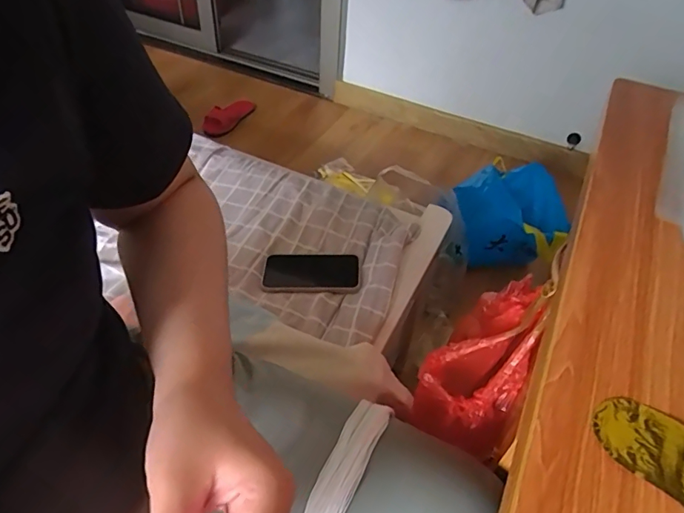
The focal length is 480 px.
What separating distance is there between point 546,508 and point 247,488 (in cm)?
13.2

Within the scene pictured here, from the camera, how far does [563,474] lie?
0.656 ft

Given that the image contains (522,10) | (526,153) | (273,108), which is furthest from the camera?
(273,108)

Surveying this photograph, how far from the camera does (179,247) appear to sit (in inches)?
14.72

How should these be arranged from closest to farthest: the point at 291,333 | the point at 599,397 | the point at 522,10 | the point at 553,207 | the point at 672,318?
the point at 599,397 < the point at 672,318 < the point at 291,333 < the point at 553,207 < the point at 522,10

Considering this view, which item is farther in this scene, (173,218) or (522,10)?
(522,10)

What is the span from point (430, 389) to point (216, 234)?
260mm

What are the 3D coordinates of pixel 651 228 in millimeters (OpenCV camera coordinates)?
(201, -18, 310)

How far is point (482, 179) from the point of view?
131.9 cm

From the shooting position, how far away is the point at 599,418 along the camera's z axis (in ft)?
0.714

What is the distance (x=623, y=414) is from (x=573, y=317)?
0.058m

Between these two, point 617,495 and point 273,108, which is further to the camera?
point 273,108

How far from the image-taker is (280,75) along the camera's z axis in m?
2.051

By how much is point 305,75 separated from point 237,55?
1.363 ft

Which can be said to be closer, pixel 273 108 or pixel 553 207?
pixel 553 207

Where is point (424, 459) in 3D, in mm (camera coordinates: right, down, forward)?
(69, 169, 395)

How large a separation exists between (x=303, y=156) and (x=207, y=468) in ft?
6.024

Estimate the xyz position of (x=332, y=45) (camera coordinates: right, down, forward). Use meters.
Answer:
(-0.037, -0.808, 1.829)

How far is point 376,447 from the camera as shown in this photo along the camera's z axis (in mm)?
394

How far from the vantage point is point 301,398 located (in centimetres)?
43.7

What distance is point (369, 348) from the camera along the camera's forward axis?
23.41 inches

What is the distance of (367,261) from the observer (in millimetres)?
730

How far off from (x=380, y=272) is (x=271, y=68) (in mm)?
1647
